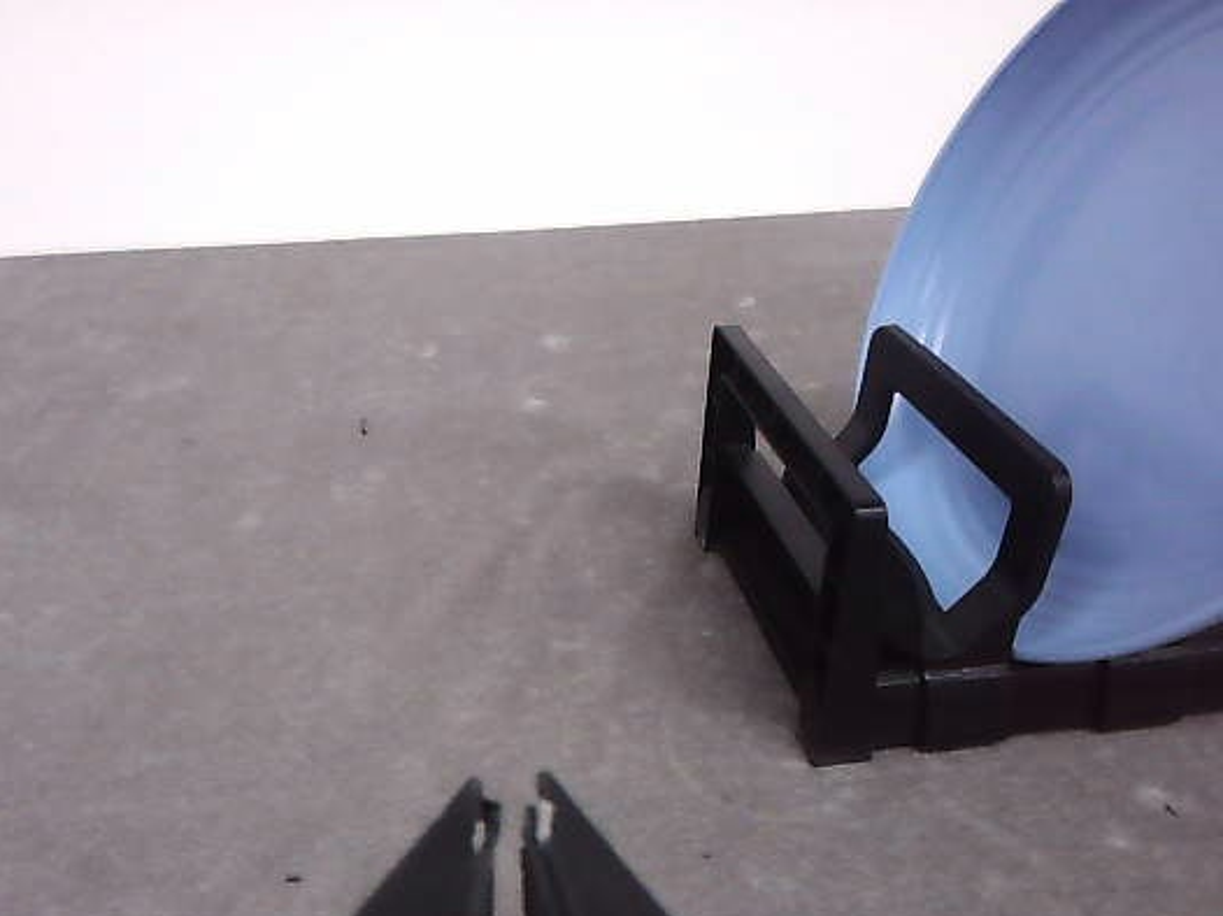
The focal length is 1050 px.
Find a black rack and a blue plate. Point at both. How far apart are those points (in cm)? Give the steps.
Black rack: pixel (889, 668), depth ≈ 28.4 cm
Blue plate: pixel (1054, 266), depth ≈ 33.2 cm
Difference in the image plane ≈ 13.9 cm
Depth difference = 33.2 − 28.4 = 4.8 cm
Distance = √(difference in the image plane² + depth difference²) = √(13.9² + 4.8²) = 14.7 cm
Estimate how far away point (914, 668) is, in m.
0.28
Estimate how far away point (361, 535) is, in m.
0.39
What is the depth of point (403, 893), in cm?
9.6
